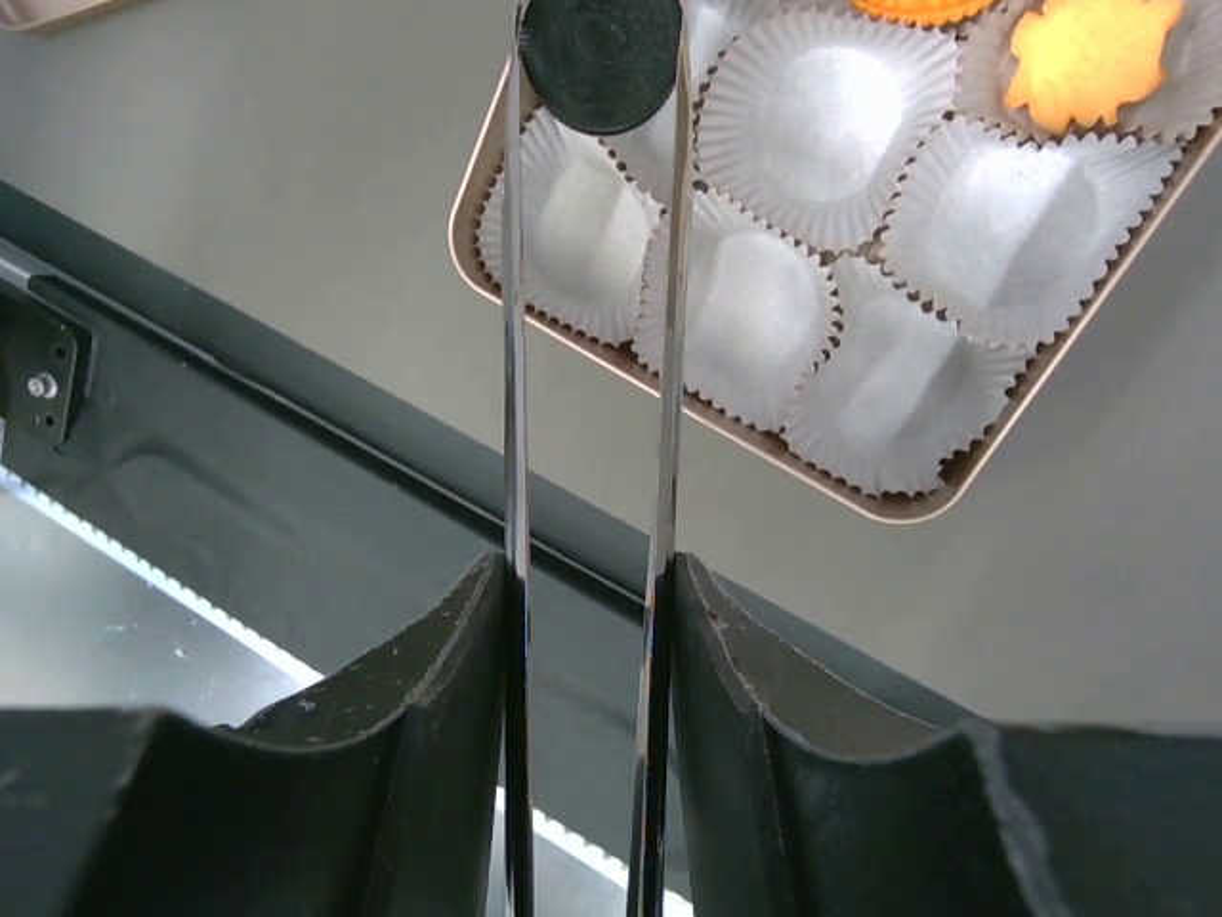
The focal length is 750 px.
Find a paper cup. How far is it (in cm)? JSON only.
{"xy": [821, 100], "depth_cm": 22.7}
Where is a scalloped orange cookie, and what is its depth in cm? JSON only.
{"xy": [1089, 56], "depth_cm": 21.4}
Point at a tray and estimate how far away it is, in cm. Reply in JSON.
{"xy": [898, 511], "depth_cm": 23.5}
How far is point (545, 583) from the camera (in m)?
0.336
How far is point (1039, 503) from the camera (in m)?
0.265
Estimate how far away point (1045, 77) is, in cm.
21.9
